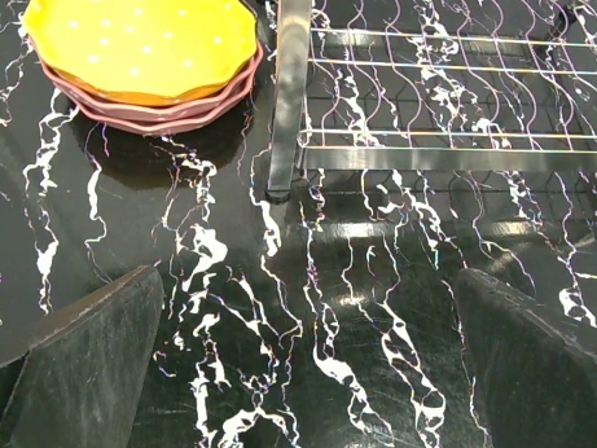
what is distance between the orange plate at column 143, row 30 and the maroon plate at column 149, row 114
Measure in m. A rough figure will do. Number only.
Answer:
0.10
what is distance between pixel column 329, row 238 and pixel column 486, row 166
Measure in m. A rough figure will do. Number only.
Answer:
0.14
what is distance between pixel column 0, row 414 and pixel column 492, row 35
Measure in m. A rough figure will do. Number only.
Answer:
0.62
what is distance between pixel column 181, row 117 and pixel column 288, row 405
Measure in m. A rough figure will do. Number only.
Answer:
0.25
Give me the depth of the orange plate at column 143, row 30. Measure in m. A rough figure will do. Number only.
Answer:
0.46
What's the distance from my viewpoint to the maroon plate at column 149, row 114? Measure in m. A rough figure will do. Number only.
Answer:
0.42
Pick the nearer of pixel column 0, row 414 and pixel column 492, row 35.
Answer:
pixel column 0, row 414
